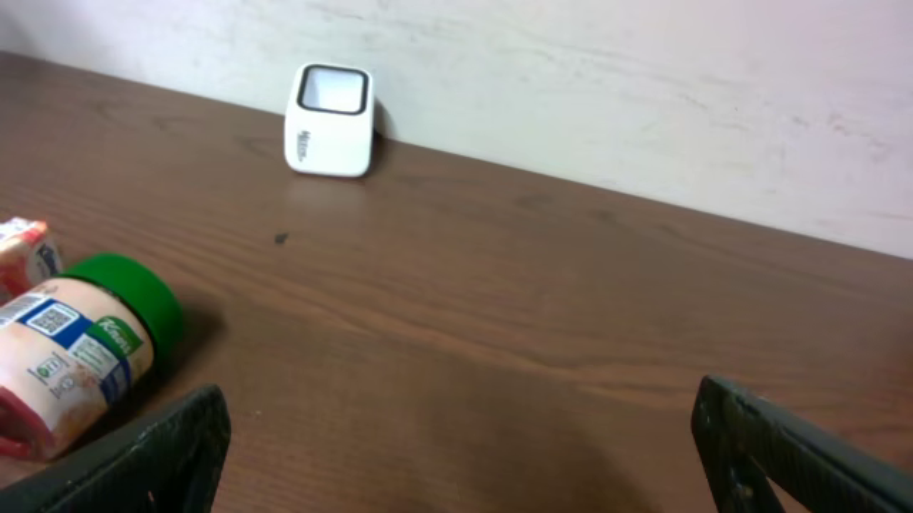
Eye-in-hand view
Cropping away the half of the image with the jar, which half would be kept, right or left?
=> Right
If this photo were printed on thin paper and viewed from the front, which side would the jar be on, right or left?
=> Left
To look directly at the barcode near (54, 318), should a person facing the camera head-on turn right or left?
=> Right
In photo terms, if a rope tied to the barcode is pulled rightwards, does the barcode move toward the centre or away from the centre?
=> Toward the centre
